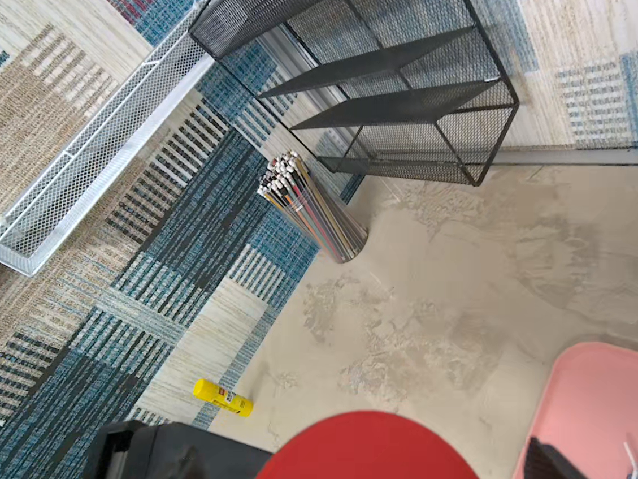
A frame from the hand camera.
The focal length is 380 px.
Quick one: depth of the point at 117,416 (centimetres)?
Roughly 69.0cm.
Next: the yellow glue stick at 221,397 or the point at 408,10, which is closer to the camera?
The point at 408,10.
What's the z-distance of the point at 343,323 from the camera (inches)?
Roughly 23.2in.
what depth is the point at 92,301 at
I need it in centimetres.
Roughly 64.6cm.
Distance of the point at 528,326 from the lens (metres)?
Roughly 0.384m.
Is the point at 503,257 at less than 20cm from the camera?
No.
